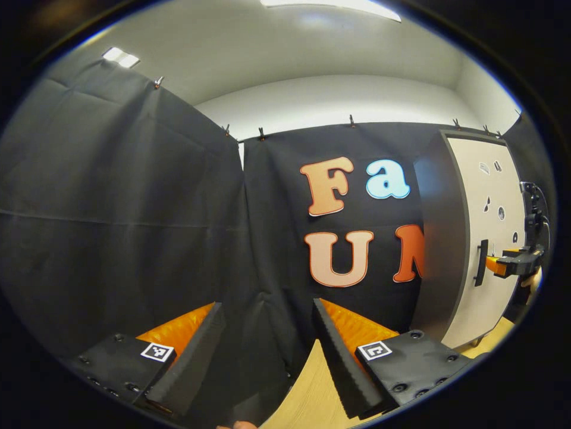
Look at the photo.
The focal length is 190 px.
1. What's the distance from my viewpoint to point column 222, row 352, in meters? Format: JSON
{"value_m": 0.553}
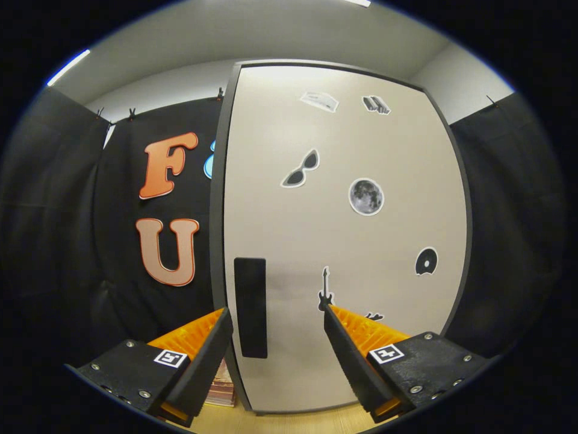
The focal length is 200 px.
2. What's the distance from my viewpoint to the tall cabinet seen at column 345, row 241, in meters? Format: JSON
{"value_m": 0.200}
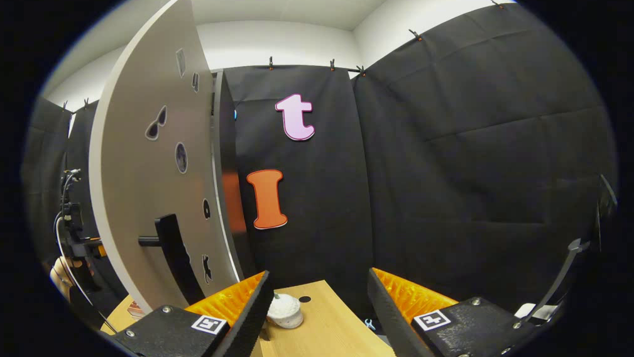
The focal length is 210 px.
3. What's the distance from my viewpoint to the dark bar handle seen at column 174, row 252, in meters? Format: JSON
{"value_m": 0.114}
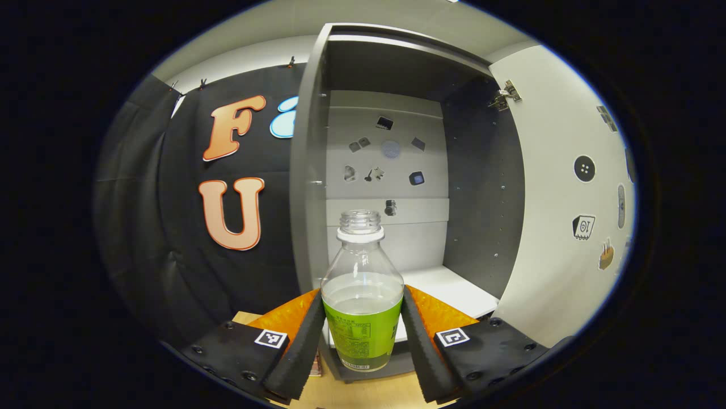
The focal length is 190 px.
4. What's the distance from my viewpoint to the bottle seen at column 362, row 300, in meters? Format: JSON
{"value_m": 0.103}
